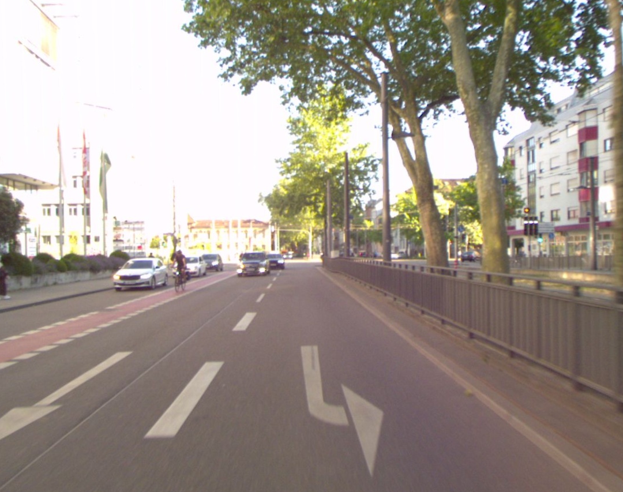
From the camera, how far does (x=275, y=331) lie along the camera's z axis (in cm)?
1083

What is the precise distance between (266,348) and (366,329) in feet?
8.52

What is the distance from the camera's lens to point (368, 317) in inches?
491

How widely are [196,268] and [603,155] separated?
3771cm

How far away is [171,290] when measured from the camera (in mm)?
23539

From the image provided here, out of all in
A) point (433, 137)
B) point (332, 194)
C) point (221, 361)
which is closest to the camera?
point (221, 361)

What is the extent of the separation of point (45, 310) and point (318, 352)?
11.8 metres

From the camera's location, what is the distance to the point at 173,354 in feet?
28.6

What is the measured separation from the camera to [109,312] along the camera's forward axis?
604 inches

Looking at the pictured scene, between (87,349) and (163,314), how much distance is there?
511 centimetres

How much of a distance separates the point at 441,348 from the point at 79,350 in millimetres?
6309

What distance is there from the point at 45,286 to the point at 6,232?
406 cm

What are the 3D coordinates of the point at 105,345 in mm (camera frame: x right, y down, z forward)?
(-3927, 1892, 9808)

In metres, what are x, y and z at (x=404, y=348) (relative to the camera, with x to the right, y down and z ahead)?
(1.50, 1.68, 8.56)

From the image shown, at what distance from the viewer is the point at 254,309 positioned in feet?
49.1

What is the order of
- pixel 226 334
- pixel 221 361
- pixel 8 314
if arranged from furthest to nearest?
1. pixel 8 314
2. pixel 226 334
3. pixel 221 361

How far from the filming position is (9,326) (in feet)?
42.6

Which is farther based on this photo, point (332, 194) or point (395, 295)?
point (332, 194)

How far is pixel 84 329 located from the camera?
39.7 feet

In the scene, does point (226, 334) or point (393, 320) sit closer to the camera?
point (226, 334)

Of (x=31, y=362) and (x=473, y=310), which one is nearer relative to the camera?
(x=473, y=310)

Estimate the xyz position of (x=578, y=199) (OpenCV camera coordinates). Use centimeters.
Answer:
(2600, -444, 5232)

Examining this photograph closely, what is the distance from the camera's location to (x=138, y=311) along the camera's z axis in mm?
15494
